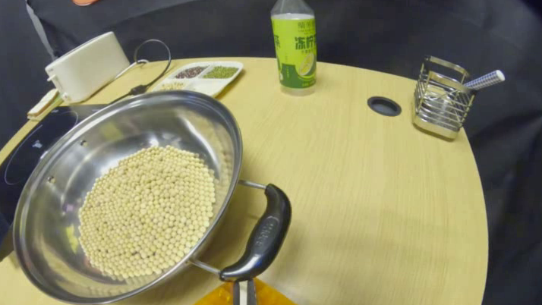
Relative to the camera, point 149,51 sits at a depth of 69.7 cm.
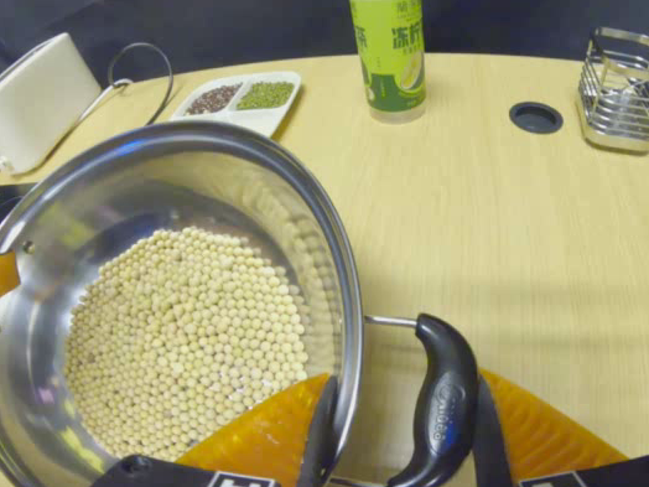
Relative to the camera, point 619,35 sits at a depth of 27.5 cm.
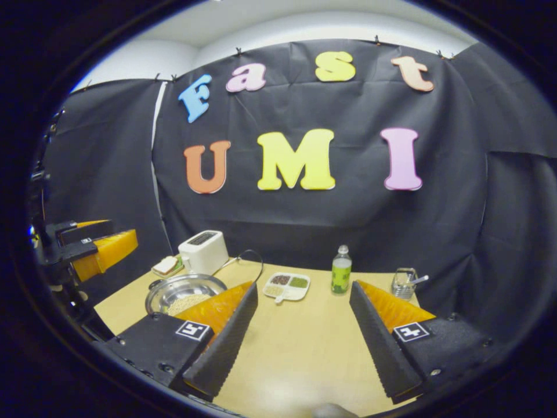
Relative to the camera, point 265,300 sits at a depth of 57.4 cm.
